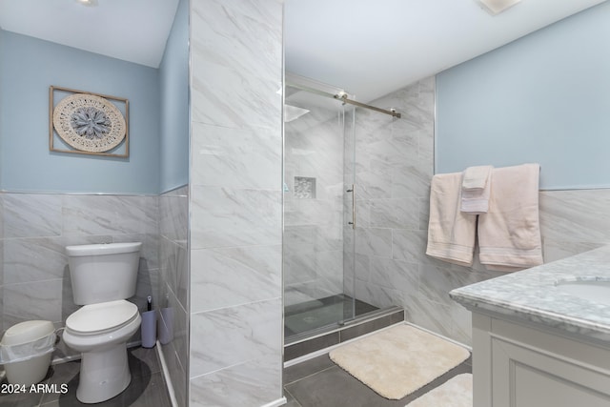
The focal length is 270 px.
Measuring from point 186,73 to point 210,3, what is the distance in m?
0.37

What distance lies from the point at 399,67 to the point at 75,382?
3.35 m

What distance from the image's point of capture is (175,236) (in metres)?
1.61

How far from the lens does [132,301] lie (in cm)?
230

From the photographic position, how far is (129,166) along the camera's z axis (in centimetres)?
229

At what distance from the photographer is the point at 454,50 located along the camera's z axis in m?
2.07

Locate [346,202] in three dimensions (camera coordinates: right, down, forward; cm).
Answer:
(44, -1, 291)

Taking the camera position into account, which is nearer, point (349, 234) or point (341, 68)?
point (341, 68)

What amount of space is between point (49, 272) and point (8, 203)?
1.78 feet

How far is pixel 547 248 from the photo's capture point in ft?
5.88

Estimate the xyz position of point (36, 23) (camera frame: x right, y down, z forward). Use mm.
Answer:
(-1793, -1204, 1812)

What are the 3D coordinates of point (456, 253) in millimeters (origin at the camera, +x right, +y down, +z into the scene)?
(1193, 391, 2141)

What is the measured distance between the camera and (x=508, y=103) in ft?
6.51

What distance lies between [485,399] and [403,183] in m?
2.14

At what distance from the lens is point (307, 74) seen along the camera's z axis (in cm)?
252

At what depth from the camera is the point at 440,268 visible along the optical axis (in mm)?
2375

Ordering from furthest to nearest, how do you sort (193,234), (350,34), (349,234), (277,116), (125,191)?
(349,234), (125,191), (350,34), (277,116), (193,234)

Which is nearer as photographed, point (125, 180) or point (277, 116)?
point (277, 116)

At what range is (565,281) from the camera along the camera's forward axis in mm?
917

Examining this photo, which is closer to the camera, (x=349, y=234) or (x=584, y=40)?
(x=584, y=40)

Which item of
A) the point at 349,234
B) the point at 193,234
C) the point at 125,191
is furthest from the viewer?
the point at 349,234

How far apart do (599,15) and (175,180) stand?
2698 mm

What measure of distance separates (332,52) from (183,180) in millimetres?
1539
